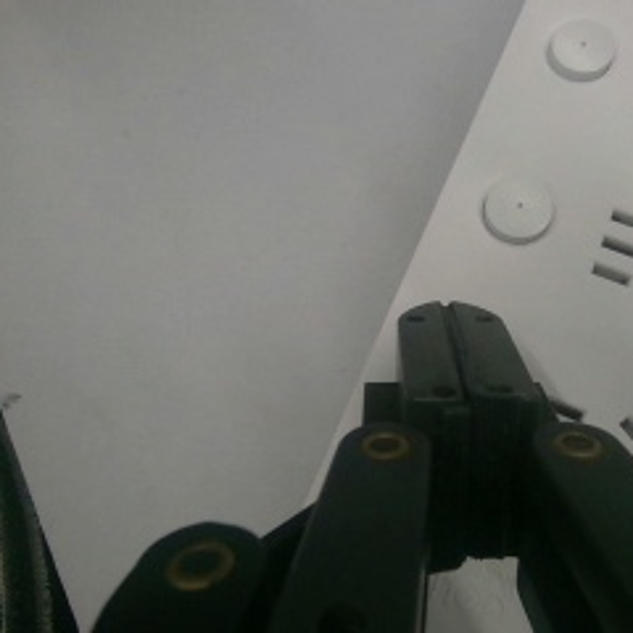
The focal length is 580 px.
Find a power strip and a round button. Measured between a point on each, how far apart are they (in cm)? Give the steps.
Power strip: pixel (602, 230), depth ≈ 12.0 cm
Round button: pixel (581, 46), depth ≈ 13.1 cm
Offset across the image ≈ 4.4 cm
Depth offset = 13.1 - 12.0 = 1.1 cm
Distance = √(offset across the image² + depth offset²) = √(4.4² + 1.1²) = 4.5 cm
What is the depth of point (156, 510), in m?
0.140
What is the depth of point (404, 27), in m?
0.174
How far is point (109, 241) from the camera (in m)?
0.159
